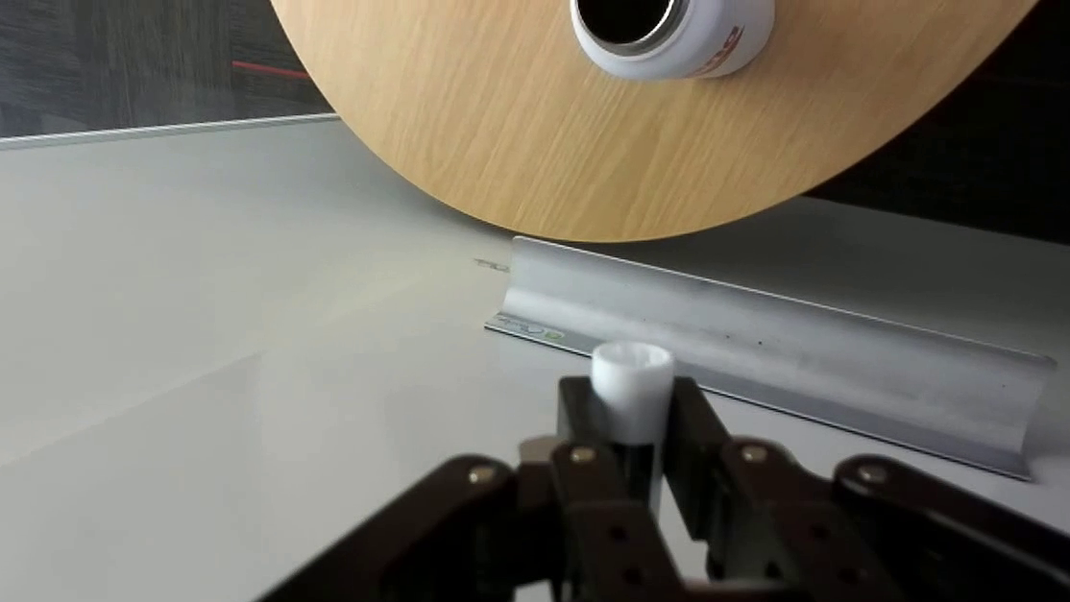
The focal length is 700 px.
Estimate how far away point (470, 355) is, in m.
0.425
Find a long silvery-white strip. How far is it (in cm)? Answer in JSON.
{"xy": [916, 387], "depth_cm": 39.2}
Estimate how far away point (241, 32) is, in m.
1.836
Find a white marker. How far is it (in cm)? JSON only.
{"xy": [630, 366], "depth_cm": 15.6}
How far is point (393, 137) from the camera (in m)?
0.739
